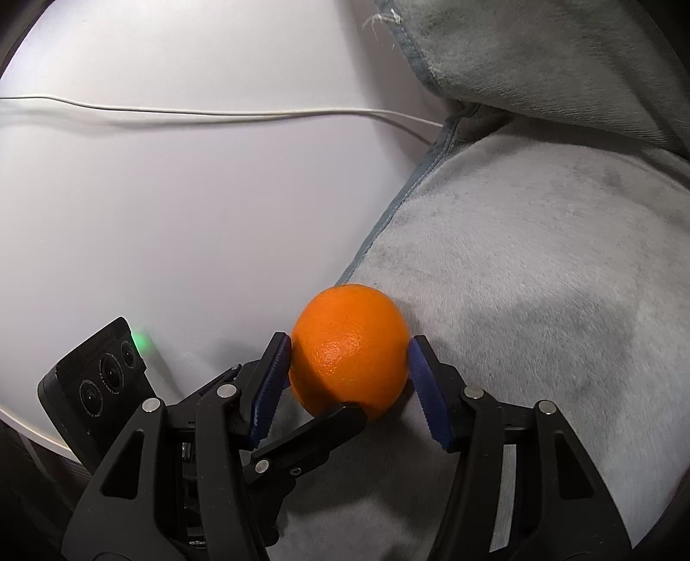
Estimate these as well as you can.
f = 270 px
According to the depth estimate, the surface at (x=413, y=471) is 4 inches from the camera.
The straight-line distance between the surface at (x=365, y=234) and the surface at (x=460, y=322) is 4 inches.
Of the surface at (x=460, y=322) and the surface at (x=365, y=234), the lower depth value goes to the surface at (x=460, y=322).
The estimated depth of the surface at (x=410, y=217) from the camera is 8 inches.
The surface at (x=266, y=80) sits 5 inches from the camera.
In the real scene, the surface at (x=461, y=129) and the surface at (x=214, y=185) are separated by 7 inches, point to point.
